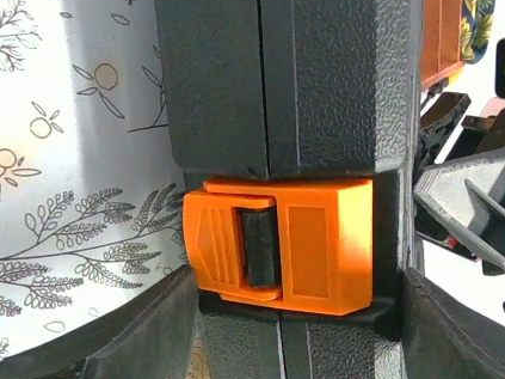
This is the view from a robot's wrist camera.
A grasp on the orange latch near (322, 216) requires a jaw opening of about 3.8 centimetres.
